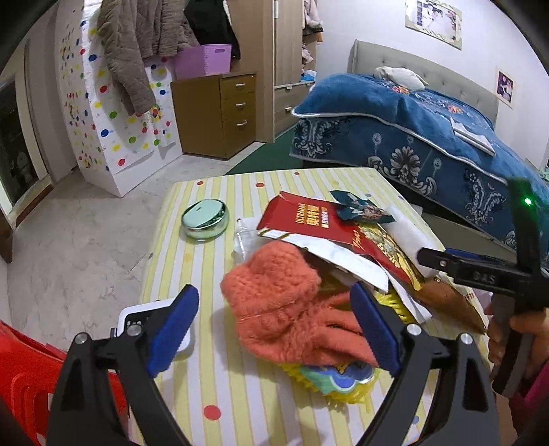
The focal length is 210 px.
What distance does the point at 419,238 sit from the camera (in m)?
0.20

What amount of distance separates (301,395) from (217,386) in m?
0.07

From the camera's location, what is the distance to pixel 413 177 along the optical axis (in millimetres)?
485

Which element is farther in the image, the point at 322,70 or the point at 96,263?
the point at 322,70

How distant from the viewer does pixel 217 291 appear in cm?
21.9

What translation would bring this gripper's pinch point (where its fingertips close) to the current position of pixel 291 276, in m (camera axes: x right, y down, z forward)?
(0.012, -0.003, 0.018)

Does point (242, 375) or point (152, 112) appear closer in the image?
point (242, 375)

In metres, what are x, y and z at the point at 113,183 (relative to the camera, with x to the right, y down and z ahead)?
(-1.004, -0.307, 1.022)

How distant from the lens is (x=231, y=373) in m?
0.16

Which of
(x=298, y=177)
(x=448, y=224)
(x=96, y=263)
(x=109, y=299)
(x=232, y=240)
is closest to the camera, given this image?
(x=232, y=240)

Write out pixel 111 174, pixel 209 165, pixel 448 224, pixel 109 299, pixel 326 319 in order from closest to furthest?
pixel 326 319 → pixel 448 224 → pixel 109 299 → pixel 111 174 → pixel 209 165

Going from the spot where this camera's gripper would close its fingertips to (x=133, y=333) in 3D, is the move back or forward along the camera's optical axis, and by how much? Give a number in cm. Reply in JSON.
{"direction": "back", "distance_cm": 6.8}

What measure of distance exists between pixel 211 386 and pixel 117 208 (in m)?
1.30

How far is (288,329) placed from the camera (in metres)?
0.15

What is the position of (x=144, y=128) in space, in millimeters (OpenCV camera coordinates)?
(-826, -661, 1049)

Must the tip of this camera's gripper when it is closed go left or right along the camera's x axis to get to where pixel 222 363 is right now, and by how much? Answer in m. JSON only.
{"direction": "left", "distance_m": 0.046}

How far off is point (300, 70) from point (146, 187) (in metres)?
1.65

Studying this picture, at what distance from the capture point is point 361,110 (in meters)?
0.42

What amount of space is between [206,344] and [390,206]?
0.27 meters

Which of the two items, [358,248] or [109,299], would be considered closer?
[358,248]

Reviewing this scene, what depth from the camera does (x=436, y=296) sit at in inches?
7.17

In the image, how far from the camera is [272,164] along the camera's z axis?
1.29 metres

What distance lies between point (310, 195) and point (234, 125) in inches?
46.46

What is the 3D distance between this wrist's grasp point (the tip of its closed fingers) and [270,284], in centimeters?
1.9

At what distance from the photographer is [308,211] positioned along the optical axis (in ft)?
0.73

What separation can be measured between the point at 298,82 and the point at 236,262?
1.97 meters

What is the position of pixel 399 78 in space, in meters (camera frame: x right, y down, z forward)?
(1.149, -1.404, 1.290)
